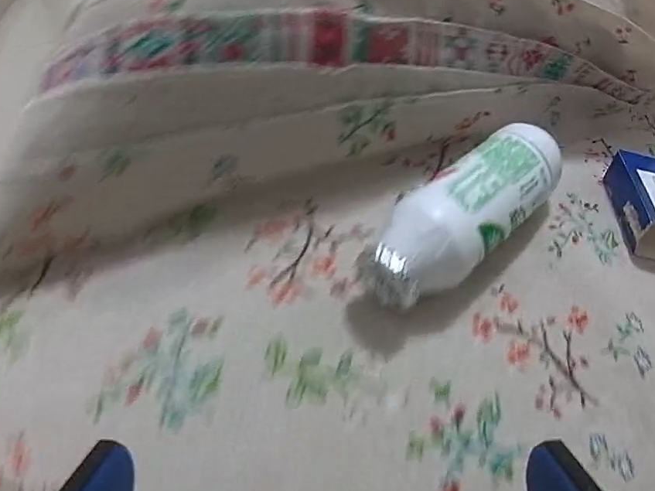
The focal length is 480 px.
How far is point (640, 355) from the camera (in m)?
0.17
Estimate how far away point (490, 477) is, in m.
0.15
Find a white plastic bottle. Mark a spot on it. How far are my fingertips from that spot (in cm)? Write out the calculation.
Where the fingertips would meet: pixel (327, 438), depth ≈ 13.1 cm
White plastic bottle: pixel (464, 210), depth ≈ 16.5 cm
Ahead = object depth − fingertip depth = 16.5 − 13.1 = 3.4 cm
Right of the fingertips ≈ 5.0 cm
Down from the fingertips ≈ -7.2 cm
Total distance = √(ahead² + right² + down²) = √(3.4² + 5.0² + (-7.2)²) = 9.4 cm
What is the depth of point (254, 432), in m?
0.16
